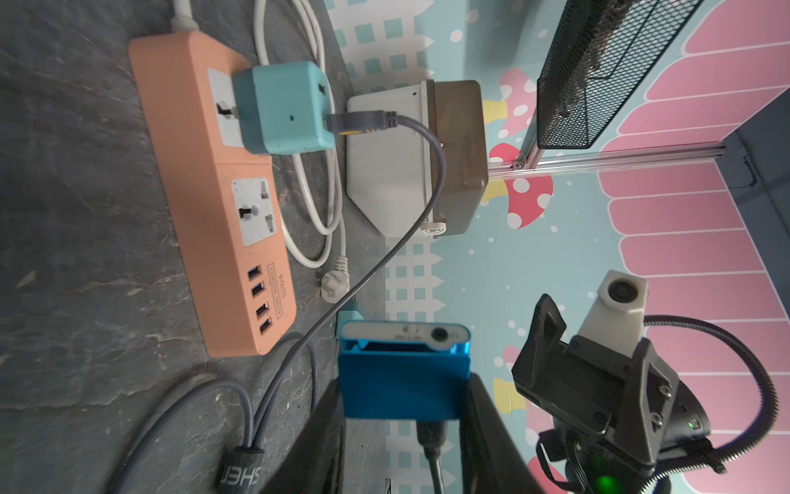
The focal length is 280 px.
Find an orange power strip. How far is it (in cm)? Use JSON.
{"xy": [218, 180], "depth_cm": 13.4}
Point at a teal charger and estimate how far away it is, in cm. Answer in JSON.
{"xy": [284, 91], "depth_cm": 14.3}
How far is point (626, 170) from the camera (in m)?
0.781
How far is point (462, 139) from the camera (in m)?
0.411
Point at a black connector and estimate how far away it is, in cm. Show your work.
Pixel: (355, 122)
Edges: (326, 126), (396, 118)
Size in pixels = √((396 − 326)² + (126 − 118)²) = 70 px
Actual size ≈ 3.8 cm
Distance = focal length × actual size ÷ size in pixels = 280 × 3.8 ÷ 70 = 15.2 cm
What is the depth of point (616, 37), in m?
0.313
